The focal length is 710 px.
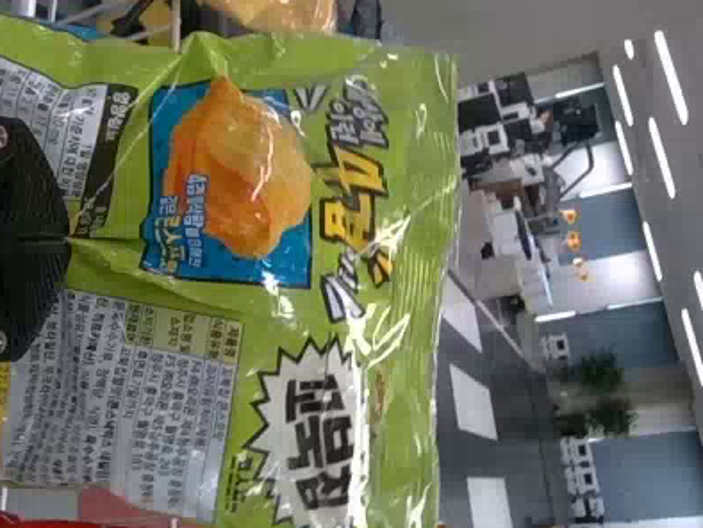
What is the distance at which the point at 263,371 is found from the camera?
145mm

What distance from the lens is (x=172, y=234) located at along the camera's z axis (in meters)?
0.143

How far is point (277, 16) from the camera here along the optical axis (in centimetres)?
29.5

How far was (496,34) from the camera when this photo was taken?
2108 millimetres

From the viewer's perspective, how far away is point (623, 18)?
2.048 metres

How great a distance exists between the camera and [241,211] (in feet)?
0.470

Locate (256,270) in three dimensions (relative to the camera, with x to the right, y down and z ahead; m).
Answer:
(-0.020, 0.001, 0.143)

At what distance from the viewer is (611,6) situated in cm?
200.3

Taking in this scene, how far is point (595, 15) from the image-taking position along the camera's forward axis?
2032mm

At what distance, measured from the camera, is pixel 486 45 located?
84.63 inches
